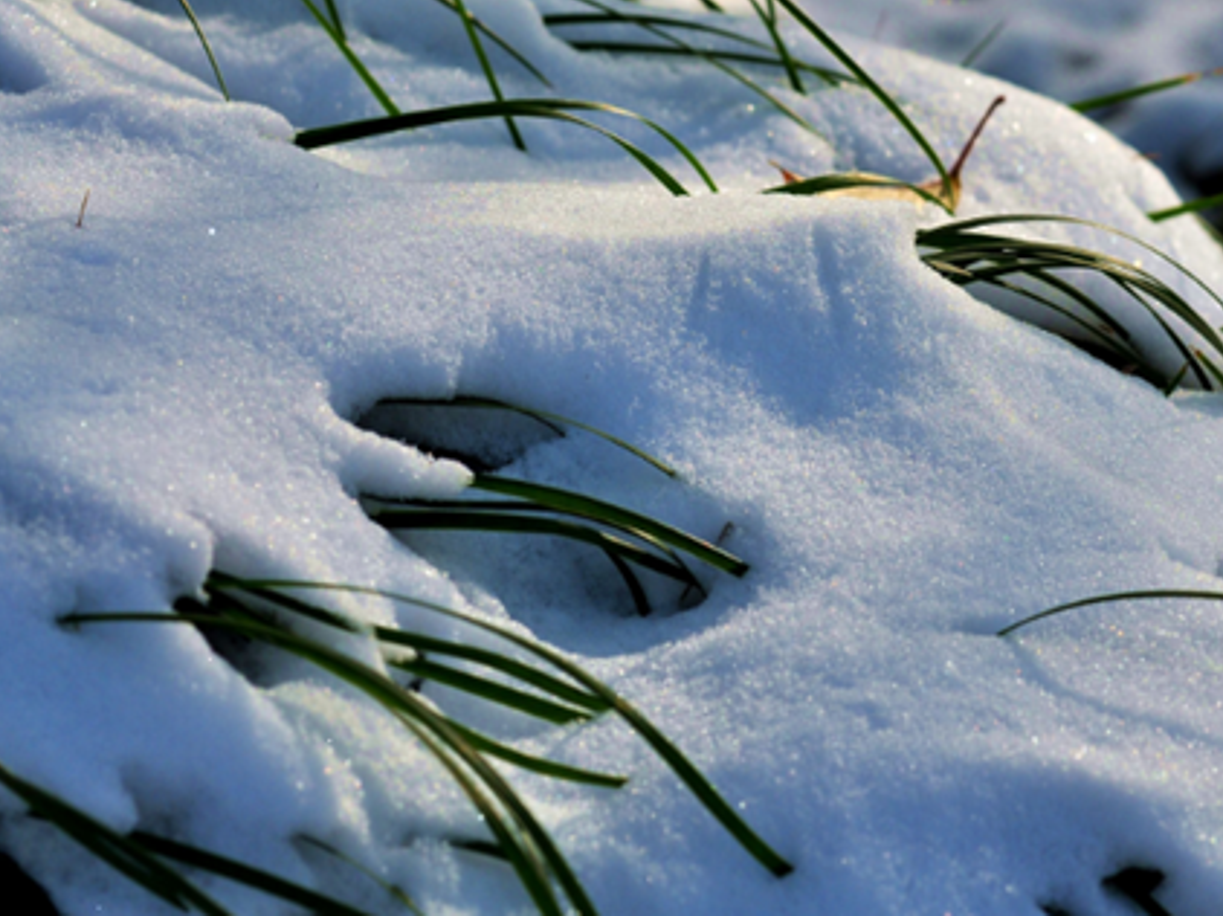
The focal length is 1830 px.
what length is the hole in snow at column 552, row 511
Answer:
131 mm.
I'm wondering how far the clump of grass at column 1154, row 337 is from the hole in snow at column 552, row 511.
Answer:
281 mm.
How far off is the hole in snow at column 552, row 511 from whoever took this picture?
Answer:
569 mm.
